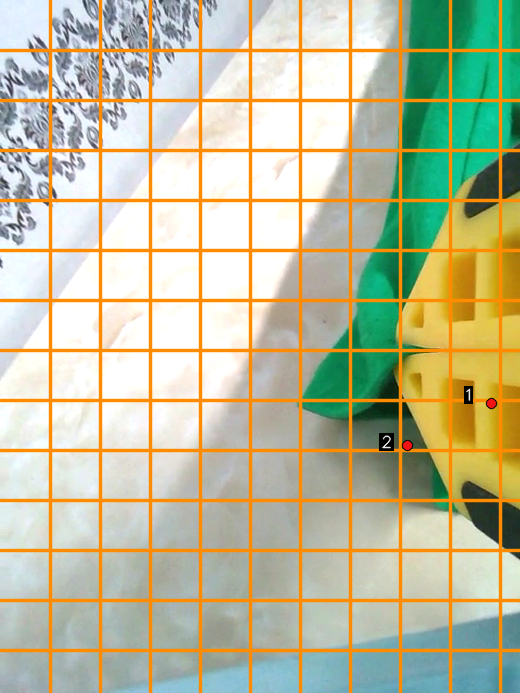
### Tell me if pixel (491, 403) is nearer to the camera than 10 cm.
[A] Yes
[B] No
[A]

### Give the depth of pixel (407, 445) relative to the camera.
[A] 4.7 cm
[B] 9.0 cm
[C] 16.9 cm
[C]

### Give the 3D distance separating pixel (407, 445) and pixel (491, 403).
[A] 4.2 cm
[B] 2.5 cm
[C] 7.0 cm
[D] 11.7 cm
[D]

